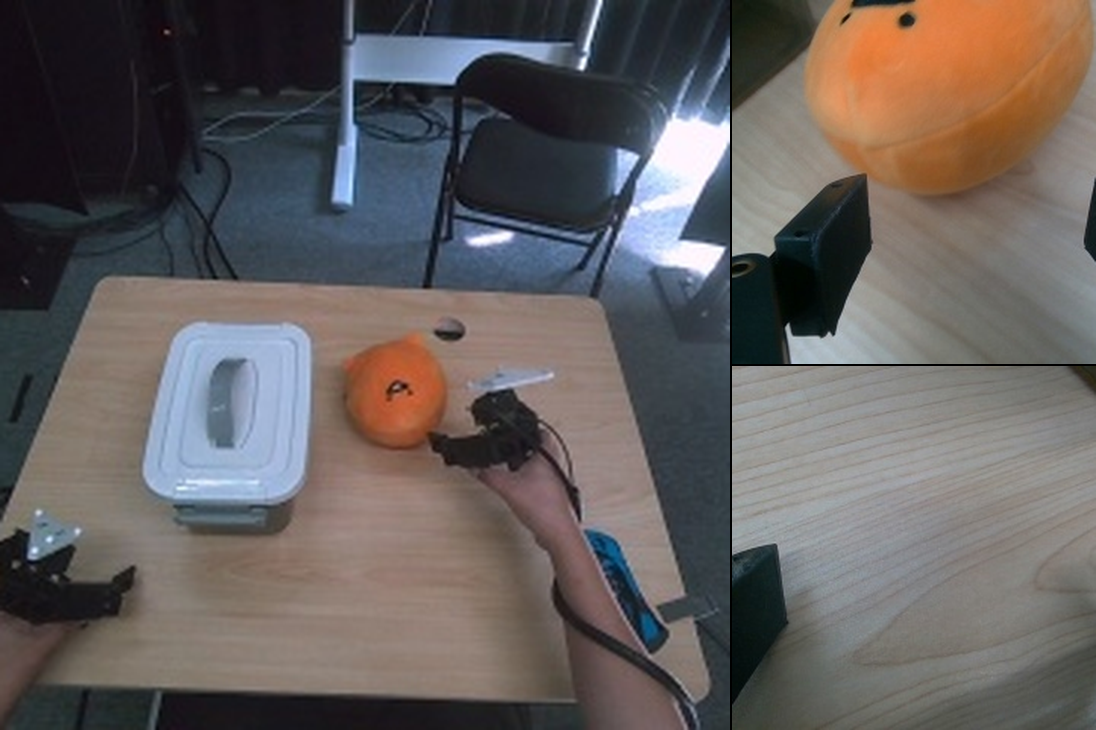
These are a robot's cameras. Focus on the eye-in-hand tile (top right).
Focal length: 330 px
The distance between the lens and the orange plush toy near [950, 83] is 4.7in.
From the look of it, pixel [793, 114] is 8.9in from the camera.
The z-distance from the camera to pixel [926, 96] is 4.8in.
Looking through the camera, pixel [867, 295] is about 6.4in away.
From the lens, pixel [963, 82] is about 4.7in away.
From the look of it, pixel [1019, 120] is 5.1in from the camera.
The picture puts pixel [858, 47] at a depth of 5.1in.
